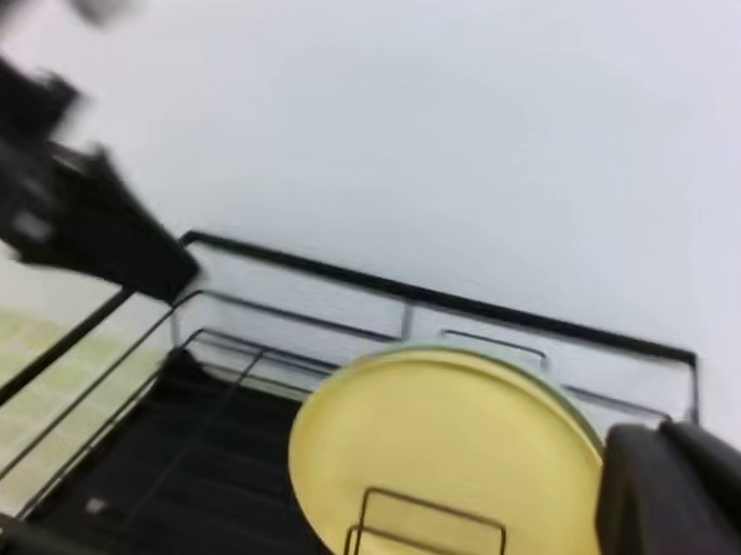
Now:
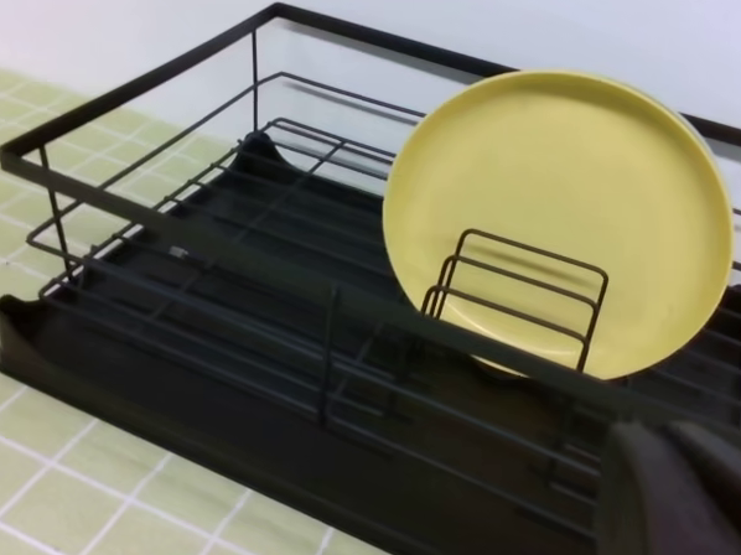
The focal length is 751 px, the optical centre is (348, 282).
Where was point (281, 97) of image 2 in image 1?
[200, 308]
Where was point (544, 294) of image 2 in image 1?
[455, 529]
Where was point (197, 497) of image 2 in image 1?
out of view
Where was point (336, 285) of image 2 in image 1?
out of view
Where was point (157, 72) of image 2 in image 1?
[65, 340]
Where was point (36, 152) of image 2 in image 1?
out of view
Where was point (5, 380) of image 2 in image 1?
out of view
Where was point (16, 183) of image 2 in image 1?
out of view
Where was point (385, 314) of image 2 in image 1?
out of view
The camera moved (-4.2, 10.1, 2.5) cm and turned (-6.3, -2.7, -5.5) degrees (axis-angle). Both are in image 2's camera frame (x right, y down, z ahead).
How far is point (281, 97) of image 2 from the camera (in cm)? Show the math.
Match in image 1: (200, 308)
Lens distortion: small
Corrected for the turn = (200, 308) rotated by (6.3, 2.7, 5.5) degrees = (238, 213)
Disparity in y = 213 - 97 = 116 px
Pixels from centre = 213 - 282 = -69 px
Depth = (focal length * move down - pixels from centre * move ahead) / disparity = (751 * 10.1 - (-69) * 2.5) / 116 = (7585.1 - (-172.5)) / 116 = 7757.6 / 116 = 66.9 cm
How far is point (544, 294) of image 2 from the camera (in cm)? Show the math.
Match in image 1: (455, 529)
Lens distortion: small
Corrected for the turn = (455, 529) rotated by (6.3, 2.7, 5.5) degrees = (468, 452)
Disparity in y = 452 - 294 = 158 px
Pixels from centre = 452 - 282 = 170 px
Depth = (focal length * move down - pixels from centre * move ahead) / disparity = (751 * 10.1 - 170 * 2.5) / 158 = (7585.1 - 425) / 158 = 7160.1 / 158 = 45.3 cm
